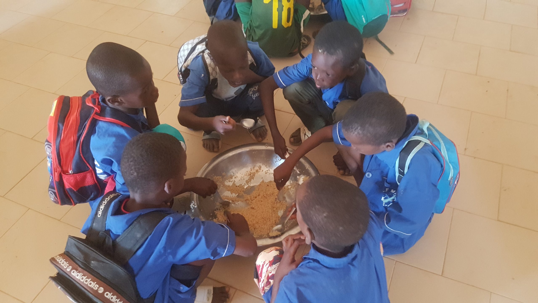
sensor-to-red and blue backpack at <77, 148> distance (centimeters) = 128
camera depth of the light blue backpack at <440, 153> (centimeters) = 116
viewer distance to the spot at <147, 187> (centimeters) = 109
